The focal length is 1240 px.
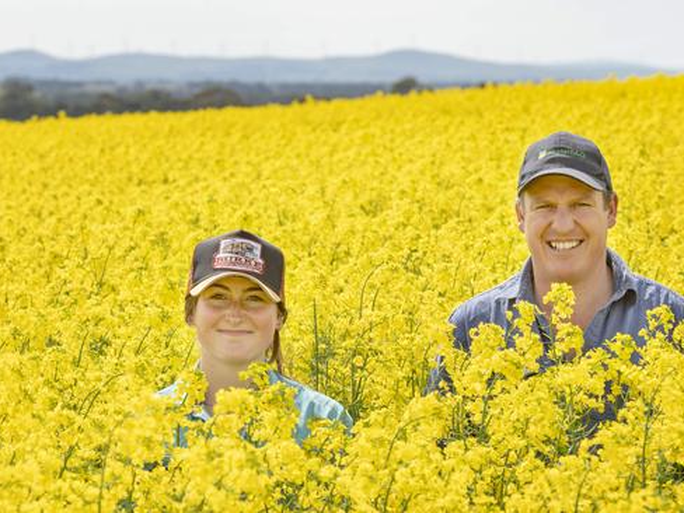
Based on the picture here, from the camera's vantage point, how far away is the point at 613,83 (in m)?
31.6

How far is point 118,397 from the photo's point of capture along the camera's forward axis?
4.90 metres

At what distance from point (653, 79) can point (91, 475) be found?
94.9 ft

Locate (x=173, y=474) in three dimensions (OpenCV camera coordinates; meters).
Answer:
(-0.63, 0.82, 4.69)

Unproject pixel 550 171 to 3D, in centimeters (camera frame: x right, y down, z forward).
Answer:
(105, -43, 625)

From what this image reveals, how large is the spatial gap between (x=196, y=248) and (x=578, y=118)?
17202 millimetres

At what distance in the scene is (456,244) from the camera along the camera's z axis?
1031 centimetres

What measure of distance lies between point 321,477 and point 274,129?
75.9 ft

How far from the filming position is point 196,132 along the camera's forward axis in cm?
2864

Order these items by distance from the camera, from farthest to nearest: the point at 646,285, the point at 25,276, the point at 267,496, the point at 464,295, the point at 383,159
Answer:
the point at 383,159, the point at 25,276, the point at 464,295, the point at 646,285, the point at 267,496

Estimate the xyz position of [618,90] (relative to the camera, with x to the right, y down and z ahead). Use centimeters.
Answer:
(665, -399, 2968)

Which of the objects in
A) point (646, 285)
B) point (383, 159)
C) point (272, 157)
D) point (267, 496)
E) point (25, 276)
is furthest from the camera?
point (272, 157)

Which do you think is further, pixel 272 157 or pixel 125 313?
pixel 272 157

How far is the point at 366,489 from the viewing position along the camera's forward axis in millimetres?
4175

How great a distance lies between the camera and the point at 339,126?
2773 cm

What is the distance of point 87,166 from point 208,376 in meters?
17.4

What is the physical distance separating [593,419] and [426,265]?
4226 millimetres

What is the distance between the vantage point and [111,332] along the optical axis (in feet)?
24.7

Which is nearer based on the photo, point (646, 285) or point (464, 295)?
point (646, 285)

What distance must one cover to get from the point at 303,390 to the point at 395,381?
780mm

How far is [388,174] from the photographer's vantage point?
16.2m

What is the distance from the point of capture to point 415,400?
191 inches

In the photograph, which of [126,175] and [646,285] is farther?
[126,175]
